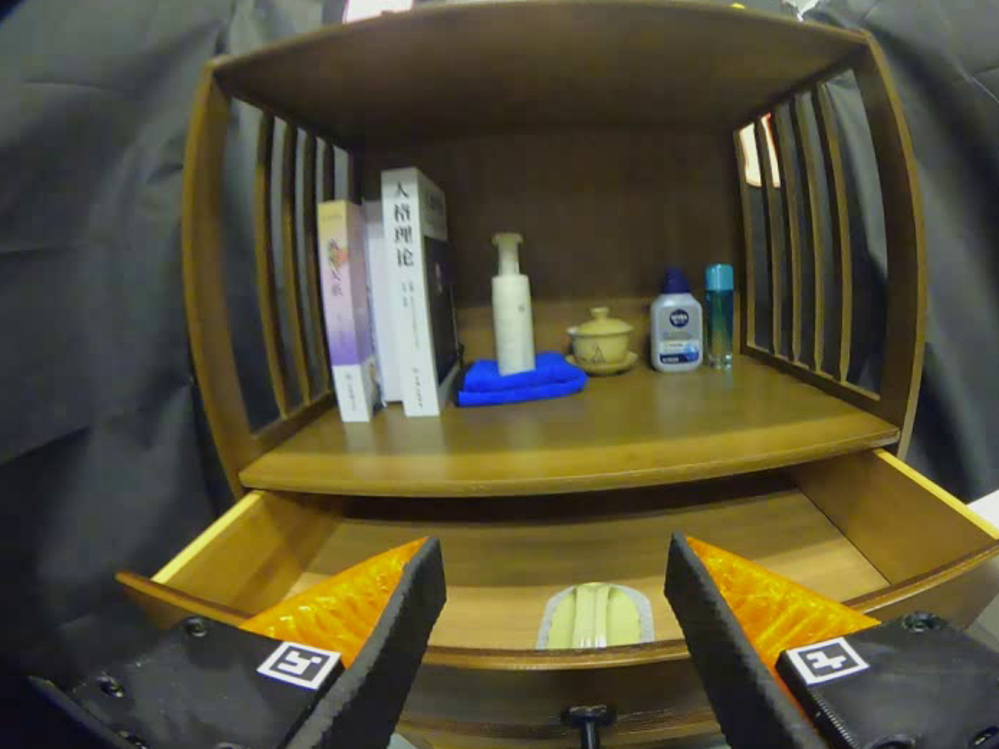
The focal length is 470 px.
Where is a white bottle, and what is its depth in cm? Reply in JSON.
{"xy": [513, 329], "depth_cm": 53.3}
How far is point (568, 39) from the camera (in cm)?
30.4
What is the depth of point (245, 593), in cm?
24.3
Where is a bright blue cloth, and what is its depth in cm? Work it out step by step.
Location: (558, 380)
Opposite edges: (461, 385), (583, 371)
Apparent size = √((583 − 461)² + (385 − 371)²) = 123 px
True size ≈ 12.8 cm
Depth = focal length × true size / apparent size = 470 × 12.8 / 123 = 48.9 cm
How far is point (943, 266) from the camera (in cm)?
77.9
